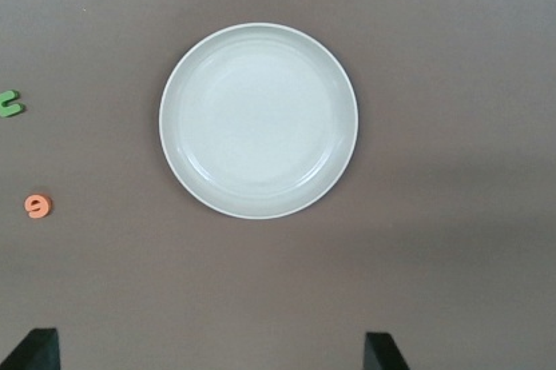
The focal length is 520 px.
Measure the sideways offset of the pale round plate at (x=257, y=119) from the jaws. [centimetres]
right by 2.1 cm
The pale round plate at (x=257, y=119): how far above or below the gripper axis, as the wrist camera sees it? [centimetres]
up by 5.3 cm
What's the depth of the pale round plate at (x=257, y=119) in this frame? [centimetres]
53.6 cm
